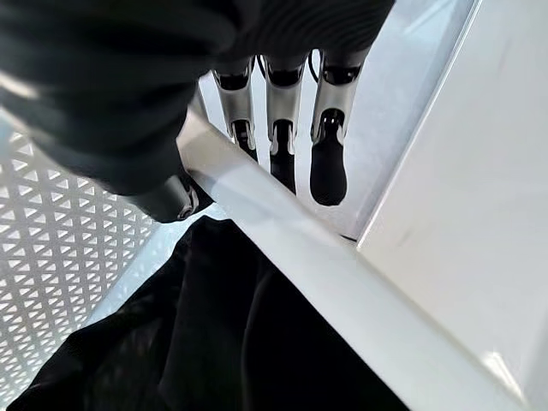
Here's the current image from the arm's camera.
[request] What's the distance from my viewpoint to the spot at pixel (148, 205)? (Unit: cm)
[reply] 8.8
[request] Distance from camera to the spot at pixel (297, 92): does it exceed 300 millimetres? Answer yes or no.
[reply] no
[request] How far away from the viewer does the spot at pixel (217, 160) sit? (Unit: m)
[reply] 0.104
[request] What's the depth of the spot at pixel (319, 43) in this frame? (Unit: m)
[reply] 0.076
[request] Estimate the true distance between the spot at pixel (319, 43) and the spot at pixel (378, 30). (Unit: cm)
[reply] 2.0
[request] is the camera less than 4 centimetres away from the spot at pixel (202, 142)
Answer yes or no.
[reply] no
